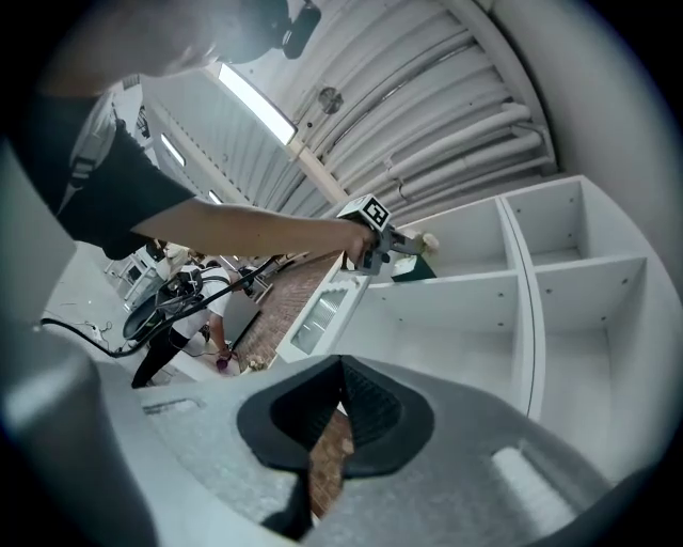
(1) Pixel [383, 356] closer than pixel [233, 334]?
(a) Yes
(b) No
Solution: a
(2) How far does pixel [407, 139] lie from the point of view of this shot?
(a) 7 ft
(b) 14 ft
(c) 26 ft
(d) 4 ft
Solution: d
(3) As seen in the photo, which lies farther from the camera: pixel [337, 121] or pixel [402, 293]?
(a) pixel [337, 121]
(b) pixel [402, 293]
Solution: a
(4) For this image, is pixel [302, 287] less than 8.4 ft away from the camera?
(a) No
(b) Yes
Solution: b
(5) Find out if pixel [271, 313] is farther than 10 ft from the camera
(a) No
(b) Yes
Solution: a
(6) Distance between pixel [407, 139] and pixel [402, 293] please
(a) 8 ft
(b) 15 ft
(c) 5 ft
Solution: c
